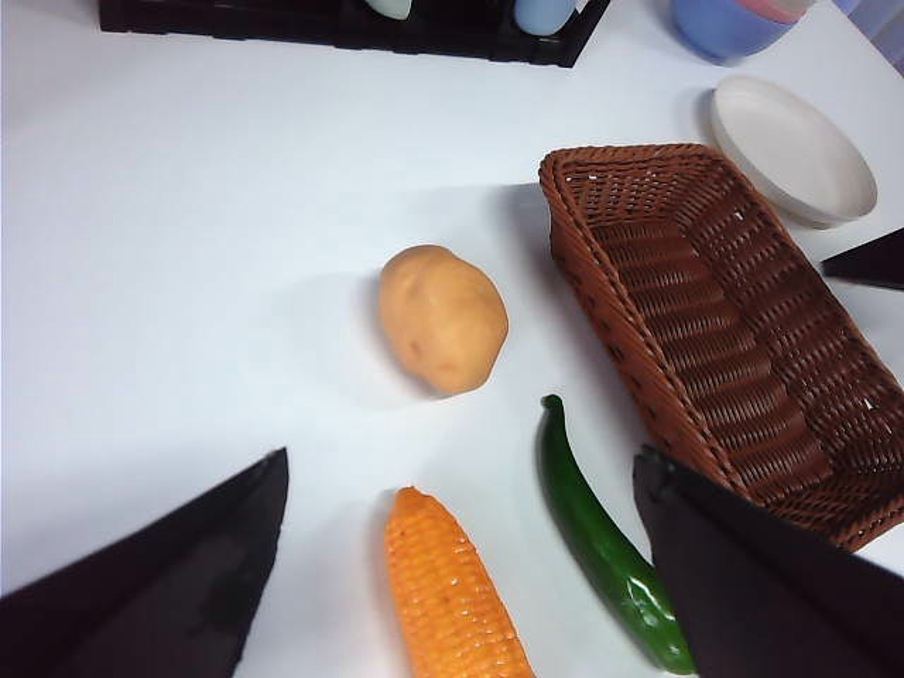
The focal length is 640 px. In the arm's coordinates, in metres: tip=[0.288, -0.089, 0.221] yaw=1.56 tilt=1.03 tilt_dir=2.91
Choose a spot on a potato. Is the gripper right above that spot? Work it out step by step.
Potato: pixel (444, 318)
Where the gripper would land: (311, 657)
Error right in the picture ≈ 0.035 m
Error up in the picture ≈ 0.145 m
Picture right, in the arm's axes = (cos(yaw), sin(yaw)) = (cos(1.56), sin(1.56)) = (0.011, 1.000)
Picture up, in the arm's axes = (-sin(yaw), cos(yaw)) = (-1.000, 0.011)
Move = error right × picture right + error up × picture up = 0.035 × (0.011, 1.000) + 0.145 × (-1.000, 0.011) = (-0.145, 0.037) m
Goal = tip + move = (0.288, -0.089) + (-0.145, 0.037) = (0.143, -0.052) m
Length of the move = √((-0.145)² + 0.037²) = 0.150 m
Lined up (within 0.02 m)? 0.150 ≥ 0.02, so no
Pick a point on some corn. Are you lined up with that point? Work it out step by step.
Corn: pixel (459, 634)
Where the gripper would land: (311, 657)
Error right in the picture ≈ 0.051 m
Error up in the picture ≈ 0.002 m
Picture right, in the arm's axes = (cos(yaw), sin(yaw)) = (cos(1.56), sin(1.56)) = (0.011, 1.000)
Picture up, in the arm's axes = (-sin(yaw), cos(yaw)) = (-1.000, 0.011)
Move = error right × picture right + error up × picture up = 0.051 × (0.011, 1.000) + 0.002 × (-1.000, 0.011) = (-0.001, 0.051) m
Goal = tip + move = (0.288, -0.089) + (-0.001, 0.051) = (0.287, -0.038) m
Length of the move = √((-0.001)² + 0.051²) = 0.051 m
Lined up (within 0.02 m)? 0.051 ≥ 0.02, so no
